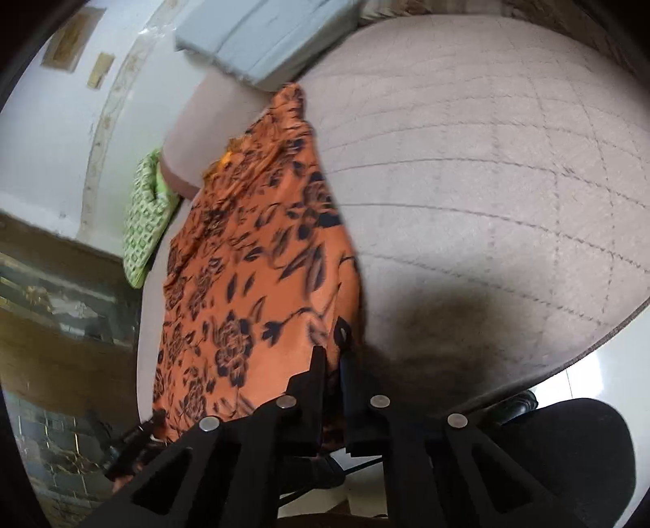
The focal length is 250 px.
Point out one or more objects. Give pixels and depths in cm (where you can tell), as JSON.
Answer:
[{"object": "grey-blue pillow", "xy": [264, 36]}, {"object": "green pillow", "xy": [146, 219], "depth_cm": 75.2}]

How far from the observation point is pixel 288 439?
2.62 inches

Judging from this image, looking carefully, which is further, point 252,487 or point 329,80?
point 329,80

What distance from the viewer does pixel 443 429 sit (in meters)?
0.064

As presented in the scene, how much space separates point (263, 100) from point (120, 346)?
1544 mm

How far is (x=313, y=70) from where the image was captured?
35.5cm

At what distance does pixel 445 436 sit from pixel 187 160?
833mm

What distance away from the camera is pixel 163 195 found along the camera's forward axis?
70.0cm

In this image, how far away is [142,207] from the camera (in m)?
0.714

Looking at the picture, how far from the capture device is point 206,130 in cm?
55.0

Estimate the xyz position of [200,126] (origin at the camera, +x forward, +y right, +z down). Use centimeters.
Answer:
(53.6, -35.5, -44.1)

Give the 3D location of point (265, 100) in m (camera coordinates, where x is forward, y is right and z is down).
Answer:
(0.497, -0.153, -0.467)

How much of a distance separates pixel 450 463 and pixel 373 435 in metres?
0.027

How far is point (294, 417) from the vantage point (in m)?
0.074

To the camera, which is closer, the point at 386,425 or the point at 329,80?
the point at 386,425

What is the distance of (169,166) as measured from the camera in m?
0.610

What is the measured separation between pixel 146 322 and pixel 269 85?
0.827 metres

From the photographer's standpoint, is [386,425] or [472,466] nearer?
[472,466]
